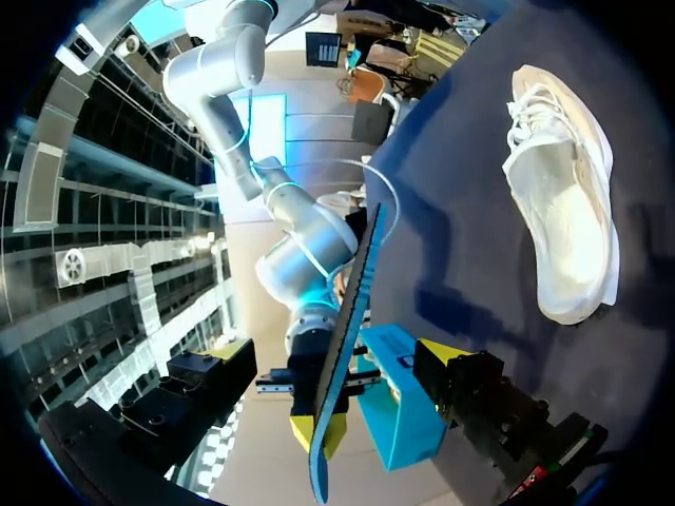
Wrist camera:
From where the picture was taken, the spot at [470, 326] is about 35.3 centimetres away.
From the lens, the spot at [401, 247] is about 66.7 centimetres away.
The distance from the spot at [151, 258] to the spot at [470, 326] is 547.2 centimetres.
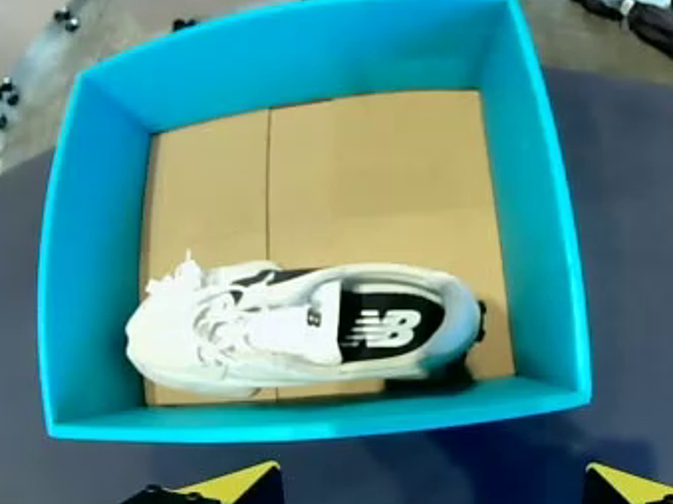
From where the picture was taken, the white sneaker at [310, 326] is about 25.9 centimetres away.
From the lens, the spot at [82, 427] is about 23.2 centimetres away.
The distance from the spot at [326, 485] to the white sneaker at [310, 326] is 17.2 centimetres.
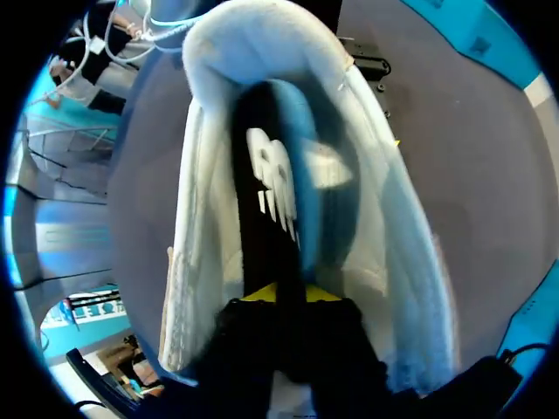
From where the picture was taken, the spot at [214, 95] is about 5.5 centimetres away.
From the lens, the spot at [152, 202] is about 17.5 centimetres away.
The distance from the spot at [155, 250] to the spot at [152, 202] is 5.7 centimetres.
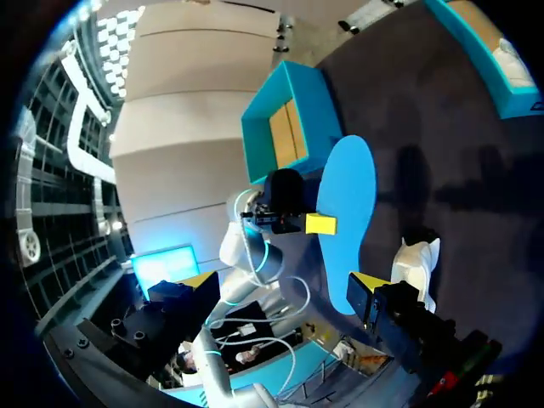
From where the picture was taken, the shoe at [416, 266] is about 23.0 centimetres away.
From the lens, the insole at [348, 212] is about 20.4 centimetres away.
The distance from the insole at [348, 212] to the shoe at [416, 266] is 17.4 centimetres.
